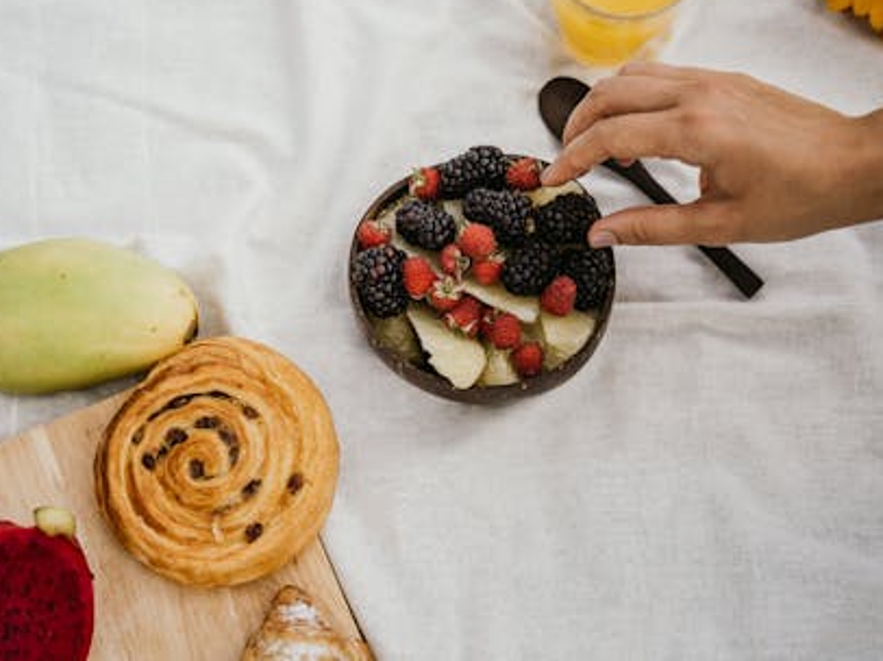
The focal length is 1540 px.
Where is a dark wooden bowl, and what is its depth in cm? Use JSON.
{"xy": [438, 379], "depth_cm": 73.3}
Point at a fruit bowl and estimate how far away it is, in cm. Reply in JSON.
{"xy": [492, 292], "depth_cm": 73.4}
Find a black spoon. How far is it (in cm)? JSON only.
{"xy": [638, 175], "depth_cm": 80.4}
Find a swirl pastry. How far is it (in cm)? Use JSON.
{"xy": [218, 464], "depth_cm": 70.5}
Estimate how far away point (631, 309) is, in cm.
79.2
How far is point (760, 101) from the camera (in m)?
0.701
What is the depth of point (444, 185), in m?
0.749
